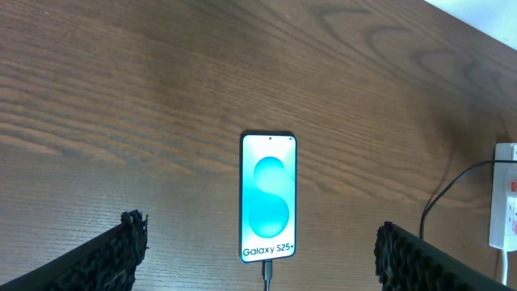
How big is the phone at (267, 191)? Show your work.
Real size ~ 16.1 cm
Opposite edges: (267, 259), (268, 131)
Size in the image = sqrt((268 - 267)**2 + (259 - 131)**2) = 128 px
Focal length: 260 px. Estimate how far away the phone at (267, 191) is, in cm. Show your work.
Depth = focal length * real size / size in the image = 260 * 16.1 / 128 = 32.7 cm
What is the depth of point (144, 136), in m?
0.287
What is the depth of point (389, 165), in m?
0.417
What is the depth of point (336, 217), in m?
0.378
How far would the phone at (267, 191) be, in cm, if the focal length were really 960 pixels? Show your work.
Depth = focal length * real size / size in the image = 960 * 16.1 / 128 = 120.8 cm
